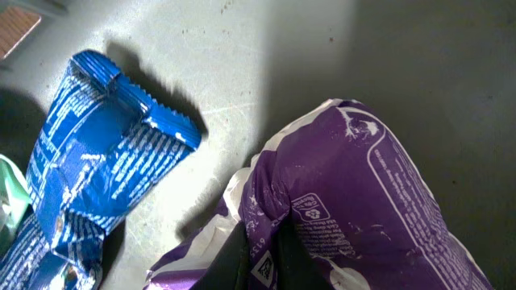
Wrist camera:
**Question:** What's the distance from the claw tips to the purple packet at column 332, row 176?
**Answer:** around 0.040m

